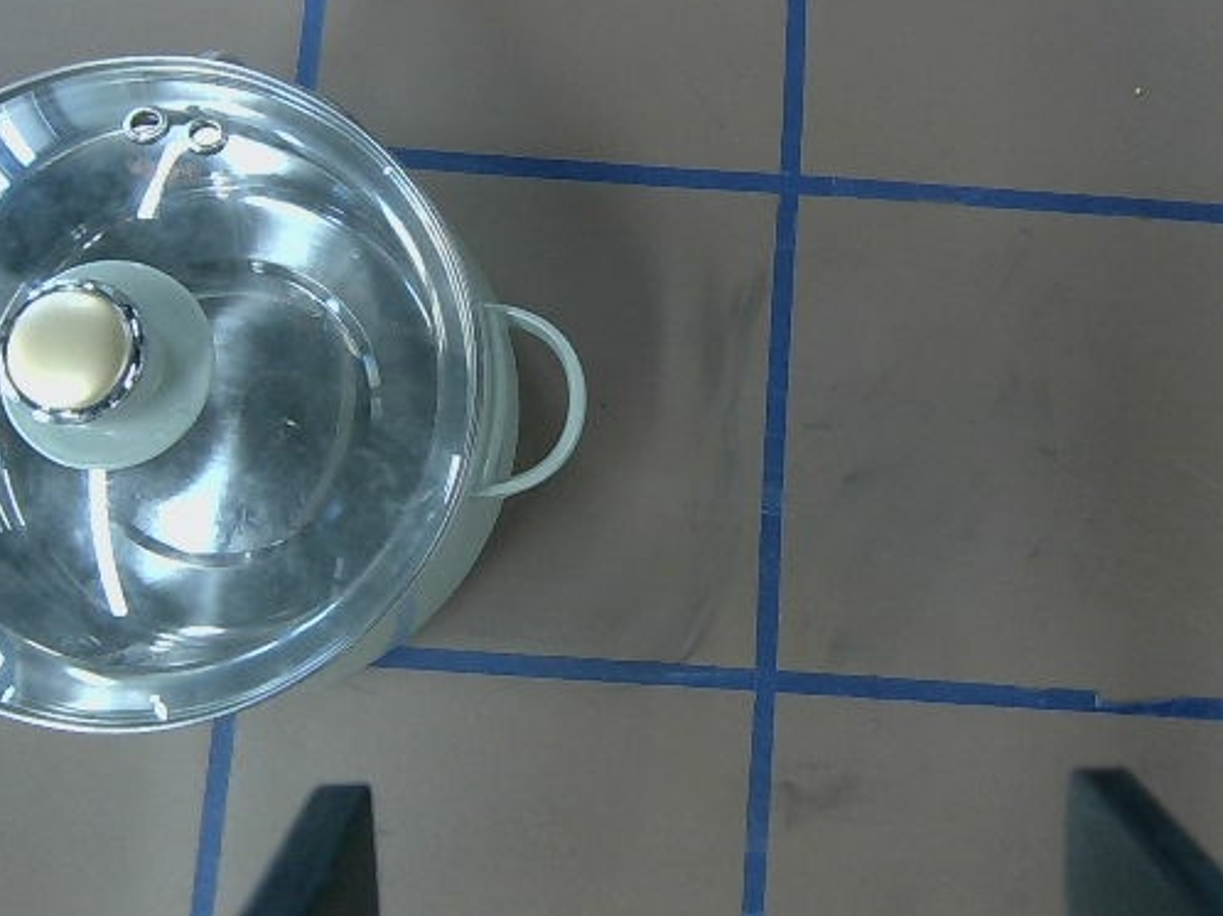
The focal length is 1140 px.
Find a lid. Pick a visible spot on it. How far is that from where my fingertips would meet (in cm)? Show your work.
Where the fingertips would meet: pixel (712, 799), depth: about 16.0 cm
Lid: pixel (160, 362), depth: about 36.2 cm
Forward = object depth - fingertip depth = 36.2 - 16.0 = 20.2 cm
Right of the fingertips: about -16.3 cm
Down from the fingertips: about -6.4 cm
Total distance = sqrt(forward^2 + right^2 + down^2) = sqrt(20.2^2 + (-16.3)^2 + (-6.4)^2) = 26.7 cm
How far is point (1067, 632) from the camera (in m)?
0.529
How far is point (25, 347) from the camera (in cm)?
34.7
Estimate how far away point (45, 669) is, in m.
0.396
